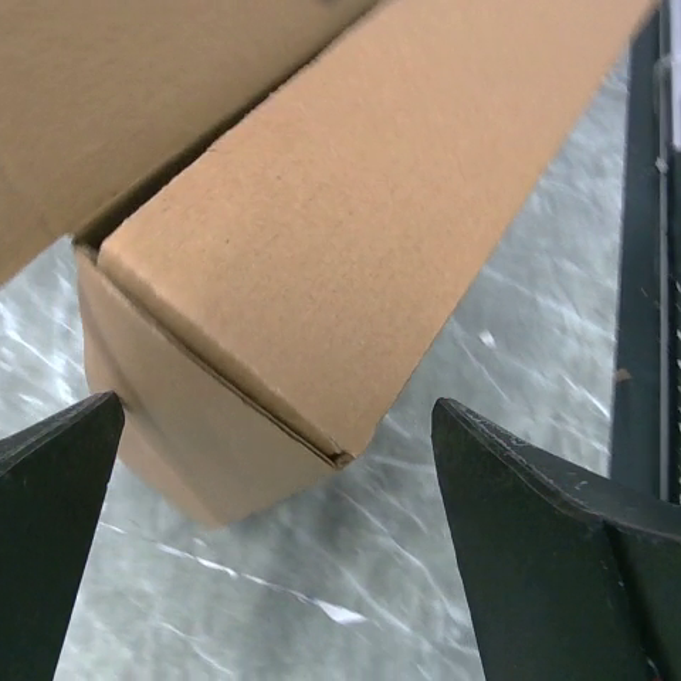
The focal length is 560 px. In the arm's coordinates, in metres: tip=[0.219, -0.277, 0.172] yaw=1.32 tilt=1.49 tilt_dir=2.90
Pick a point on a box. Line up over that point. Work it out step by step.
Box: at (264, 305)
Where the gripper would land: (274, 410)
Error right in the picture ≈ 0.006 m
Error up in the picture ≈ -0.007 m, ignoring height (the point only appears above the landing spot because of the viewpoint)
Picture right, in the arm's axes = (cos(yaw), sin(yaw)) = (cos(1.32), sin(1.32)) = (0.248, 0.969)
Picture up, in the arm's axes = (-sin(yaw), cos(yaw)) = (-0.969, 0.248)
Move = error right × picture right + error up × picture up = 0.006 × (0.248, 0.969) + (-0.007) × (-0.969, 0.248) = (0.008, 0.004) m
Target = tip + move = (0.219, -0.277) + (0.008, 0.004) = (0.227, -0.273) m
Distance to move = √(0.008² + 0.004²) = 0.009 m
Lined up to begin with (within 0.02 m)? 0.009 < 0.02, so yes
